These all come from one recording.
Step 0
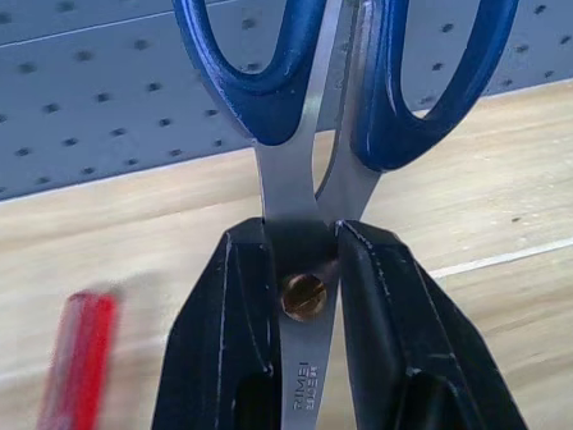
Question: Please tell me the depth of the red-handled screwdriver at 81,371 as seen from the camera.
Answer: 8.1 inches

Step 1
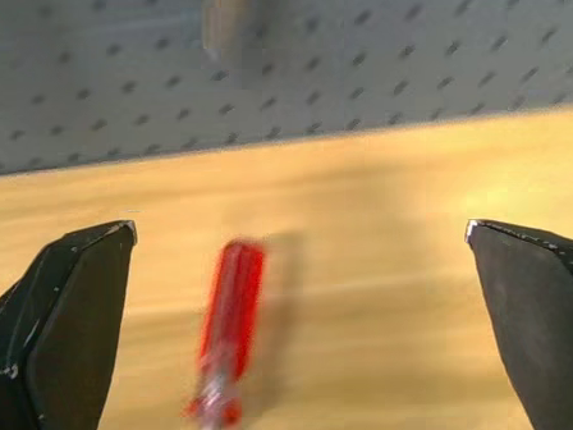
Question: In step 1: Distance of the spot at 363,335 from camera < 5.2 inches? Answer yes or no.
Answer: no

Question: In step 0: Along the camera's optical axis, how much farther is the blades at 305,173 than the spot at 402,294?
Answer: 0.8 inches

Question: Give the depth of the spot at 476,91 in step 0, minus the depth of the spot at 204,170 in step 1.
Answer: -6.8 inches

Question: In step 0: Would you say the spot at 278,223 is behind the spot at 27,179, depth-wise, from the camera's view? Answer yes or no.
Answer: no

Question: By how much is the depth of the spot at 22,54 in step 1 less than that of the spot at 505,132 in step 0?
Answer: 1.7 inches

